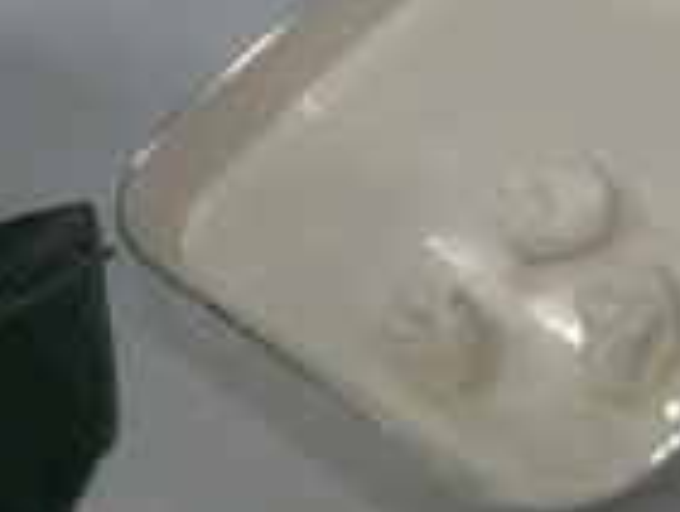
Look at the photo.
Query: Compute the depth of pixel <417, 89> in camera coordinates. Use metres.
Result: 0.273 metres.
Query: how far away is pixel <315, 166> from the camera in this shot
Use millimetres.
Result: 268 millimetres.
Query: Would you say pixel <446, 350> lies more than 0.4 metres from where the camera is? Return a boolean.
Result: False
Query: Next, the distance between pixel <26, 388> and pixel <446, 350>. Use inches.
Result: 5.6 inches.
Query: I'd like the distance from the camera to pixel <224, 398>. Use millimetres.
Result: 236 millimetres.
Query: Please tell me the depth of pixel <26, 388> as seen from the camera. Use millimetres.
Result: 77 millimetres.
